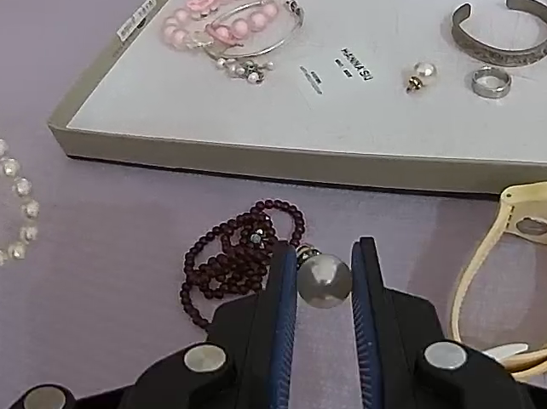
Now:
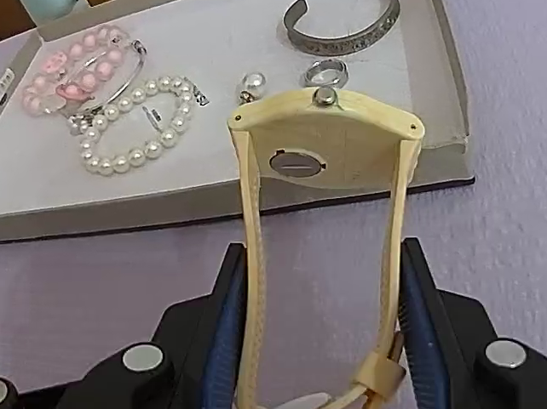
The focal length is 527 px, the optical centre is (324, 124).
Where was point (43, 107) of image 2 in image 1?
[186, 41]
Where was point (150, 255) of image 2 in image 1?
[306, 212]
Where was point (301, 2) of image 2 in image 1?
[466, 7]
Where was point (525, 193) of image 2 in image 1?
out of view
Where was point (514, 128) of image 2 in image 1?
out of view
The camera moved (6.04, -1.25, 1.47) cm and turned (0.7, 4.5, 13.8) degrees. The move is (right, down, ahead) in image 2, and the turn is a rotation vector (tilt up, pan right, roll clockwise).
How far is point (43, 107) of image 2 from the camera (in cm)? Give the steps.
Match in image 1: (186, 41)
Lens distortion: too large to triangulate
Estimated depth ≈ 32.0 cm
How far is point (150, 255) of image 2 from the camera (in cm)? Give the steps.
Match in image 1: (306, 212)
Lens distortion: too large to triangulate
Estimated depth ≈ 21.8 cm
